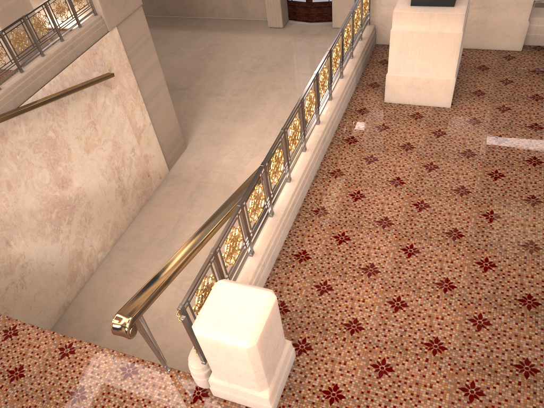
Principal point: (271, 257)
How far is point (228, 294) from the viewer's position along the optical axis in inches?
106

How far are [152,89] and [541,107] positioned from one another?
258 inches

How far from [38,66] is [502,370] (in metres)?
6.61

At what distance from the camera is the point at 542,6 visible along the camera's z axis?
11.3m

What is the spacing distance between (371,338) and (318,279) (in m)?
0.65

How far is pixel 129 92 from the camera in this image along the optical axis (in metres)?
8.12

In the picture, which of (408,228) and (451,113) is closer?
(408,228)

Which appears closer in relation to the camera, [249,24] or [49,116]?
[49,116]

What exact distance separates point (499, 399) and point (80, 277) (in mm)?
6793

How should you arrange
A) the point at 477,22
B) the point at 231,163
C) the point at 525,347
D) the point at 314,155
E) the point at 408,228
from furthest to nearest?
the point at 231,163
the point at 477,22
the point at 314,155
the point at 408,228
the point at 525,347

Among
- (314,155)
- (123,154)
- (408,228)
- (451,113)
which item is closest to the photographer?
(408,228)

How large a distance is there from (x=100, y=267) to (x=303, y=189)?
17.1 feet

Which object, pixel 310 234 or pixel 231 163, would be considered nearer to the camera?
pixel 310 234

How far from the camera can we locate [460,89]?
17.0ft

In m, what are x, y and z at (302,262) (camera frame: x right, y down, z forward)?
(0.25, 0.04, 3.83)

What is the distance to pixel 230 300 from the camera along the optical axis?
2.66 metres

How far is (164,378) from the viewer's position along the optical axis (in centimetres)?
330

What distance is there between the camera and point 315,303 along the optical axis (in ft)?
11.7

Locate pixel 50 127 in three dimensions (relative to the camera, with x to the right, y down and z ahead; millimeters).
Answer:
(-3163, -1861, 6675)

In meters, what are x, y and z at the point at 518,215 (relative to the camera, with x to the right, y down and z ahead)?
(2.04, -0.35, 3.88)

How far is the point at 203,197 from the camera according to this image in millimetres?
9094

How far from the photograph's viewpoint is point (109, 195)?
8.15m

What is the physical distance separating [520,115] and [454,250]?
203 centimetres
